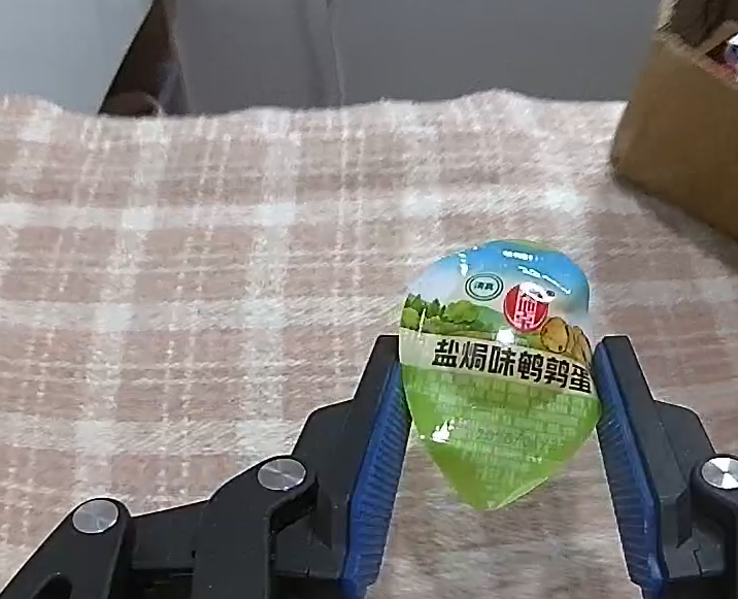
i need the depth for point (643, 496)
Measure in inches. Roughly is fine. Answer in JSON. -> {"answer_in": 3}
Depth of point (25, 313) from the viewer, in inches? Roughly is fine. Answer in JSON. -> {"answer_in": 7}
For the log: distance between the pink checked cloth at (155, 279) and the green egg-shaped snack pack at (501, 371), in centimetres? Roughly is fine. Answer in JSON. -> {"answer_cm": 12}
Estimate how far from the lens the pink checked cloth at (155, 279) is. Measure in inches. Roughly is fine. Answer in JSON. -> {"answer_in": 7}
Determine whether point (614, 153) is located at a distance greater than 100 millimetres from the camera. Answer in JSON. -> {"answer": true}
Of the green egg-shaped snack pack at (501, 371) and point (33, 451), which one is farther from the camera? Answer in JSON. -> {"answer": "point (33, 451)"}
